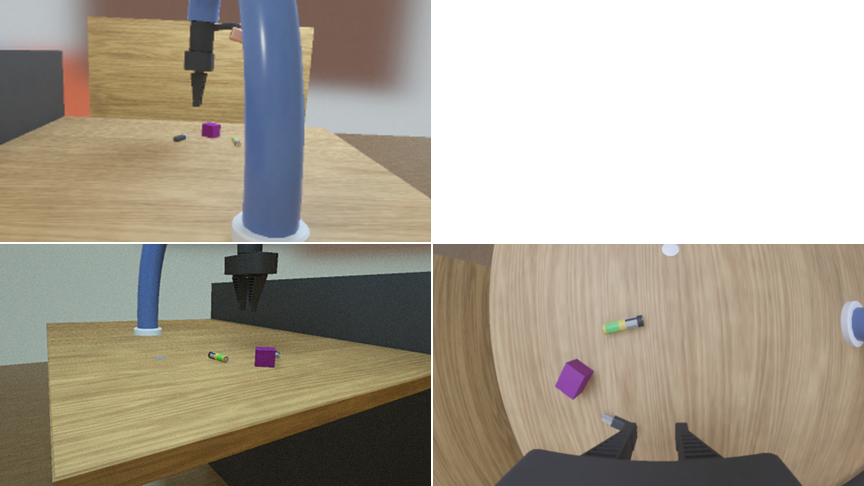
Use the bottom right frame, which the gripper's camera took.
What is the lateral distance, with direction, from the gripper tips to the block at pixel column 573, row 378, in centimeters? It comes to 10.3 cm left.
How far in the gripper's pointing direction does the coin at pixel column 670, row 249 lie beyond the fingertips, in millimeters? 89 mm along the approach axis.
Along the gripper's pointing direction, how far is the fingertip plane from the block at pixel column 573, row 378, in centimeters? About 5.9 cm along the axis.
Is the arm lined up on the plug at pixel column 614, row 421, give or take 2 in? No.
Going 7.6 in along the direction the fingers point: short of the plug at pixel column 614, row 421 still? No.
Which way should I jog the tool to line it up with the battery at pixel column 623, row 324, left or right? The answer is left.
